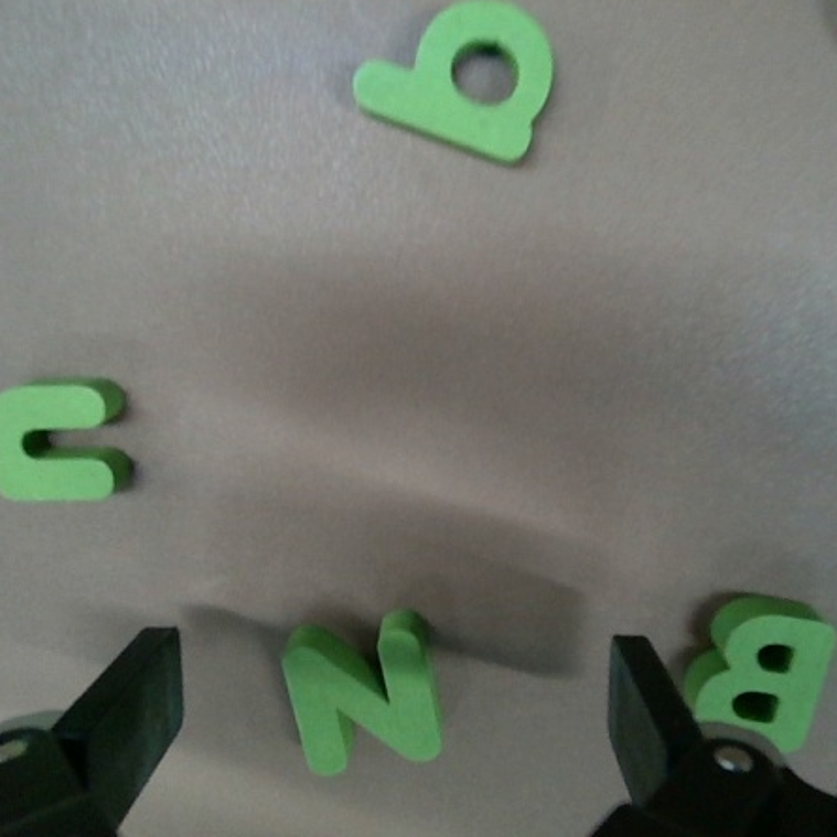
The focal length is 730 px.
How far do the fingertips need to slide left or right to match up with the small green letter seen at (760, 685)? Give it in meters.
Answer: The lateral move that lines the hand up with the small green letter seen at (760, 685) is 0.076 meters to the right.
